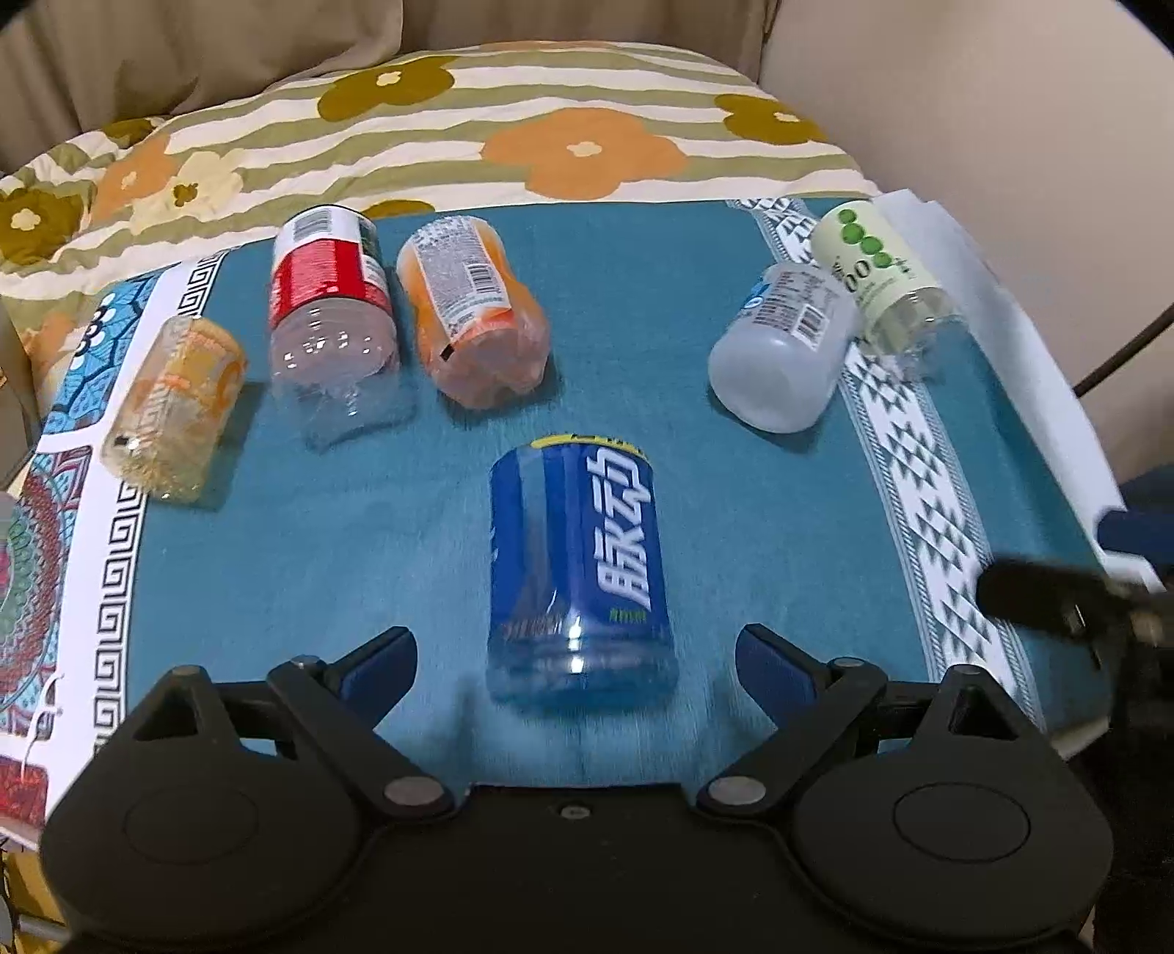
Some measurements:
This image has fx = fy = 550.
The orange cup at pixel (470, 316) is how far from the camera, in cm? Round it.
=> Roughly 21 cm from the viewpoint.
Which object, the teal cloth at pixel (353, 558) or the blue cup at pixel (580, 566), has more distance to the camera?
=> Probably the teal cloth.
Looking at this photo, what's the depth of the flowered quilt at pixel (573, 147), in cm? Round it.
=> The camera is 66 cm from the flowered quilt at pixel (573, 147).
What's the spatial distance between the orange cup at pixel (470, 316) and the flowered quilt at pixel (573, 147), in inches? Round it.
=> It's about 25 in.
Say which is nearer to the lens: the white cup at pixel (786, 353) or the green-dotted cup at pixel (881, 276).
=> The white cup, by the look of it.
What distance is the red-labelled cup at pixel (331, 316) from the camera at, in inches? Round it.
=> Roughly 8 in from the viewpoint.
